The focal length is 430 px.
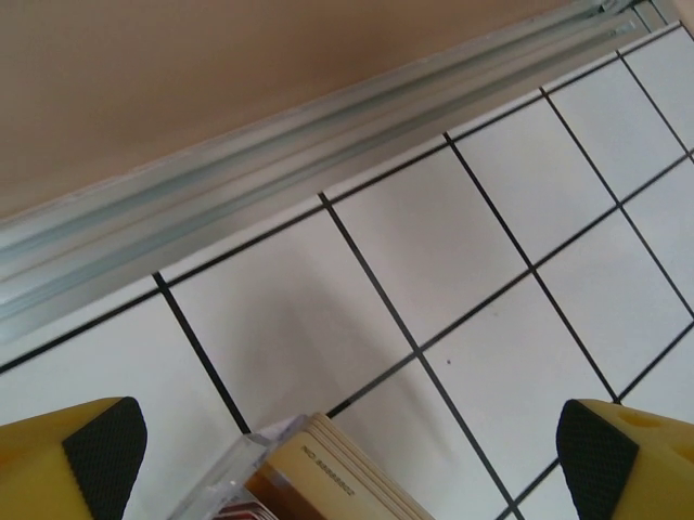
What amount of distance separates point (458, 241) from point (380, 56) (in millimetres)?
128

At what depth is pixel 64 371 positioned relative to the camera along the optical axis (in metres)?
0.19

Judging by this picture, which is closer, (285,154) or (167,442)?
(167,442)

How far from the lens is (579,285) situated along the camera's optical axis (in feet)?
0.94

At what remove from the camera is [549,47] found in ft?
1.12

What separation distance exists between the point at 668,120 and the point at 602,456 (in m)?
0.39

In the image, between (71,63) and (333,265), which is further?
(333,265)

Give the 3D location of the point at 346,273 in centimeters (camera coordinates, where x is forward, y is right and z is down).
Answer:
(24.2, 0.1, 0.6)

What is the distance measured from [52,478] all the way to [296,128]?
22.1cm

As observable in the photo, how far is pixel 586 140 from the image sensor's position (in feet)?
1.06

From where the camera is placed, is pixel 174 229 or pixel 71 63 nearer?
pixel 71 63

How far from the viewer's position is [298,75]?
9.72 inches

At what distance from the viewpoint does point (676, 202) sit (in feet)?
1.09

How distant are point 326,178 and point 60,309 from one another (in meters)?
0.15

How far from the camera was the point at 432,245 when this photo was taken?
0.26m

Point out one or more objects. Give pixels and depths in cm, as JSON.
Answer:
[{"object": "metal rail", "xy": [272, 163], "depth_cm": 24.5}]

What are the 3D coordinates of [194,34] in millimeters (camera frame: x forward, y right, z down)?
(181, -64, -97)

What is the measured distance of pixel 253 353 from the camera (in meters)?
0.22
